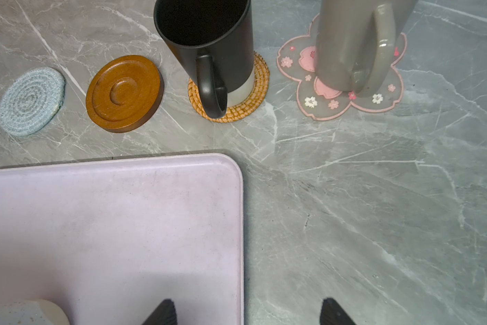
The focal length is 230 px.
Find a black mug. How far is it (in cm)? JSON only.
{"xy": [204, 26], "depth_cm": 25.5}
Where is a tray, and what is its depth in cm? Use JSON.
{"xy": [107, 237], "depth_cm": 27.2}
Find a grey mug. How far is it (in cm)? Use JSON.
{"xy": [366, 8], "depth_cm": 17.9}
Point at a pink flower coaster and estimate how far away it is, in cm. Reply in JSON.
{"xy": [323, 103], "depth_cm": 27.6}
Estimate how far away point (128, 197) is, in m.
0.281
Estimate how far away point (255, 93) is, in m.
0.288
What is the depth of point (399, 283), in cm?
21.7
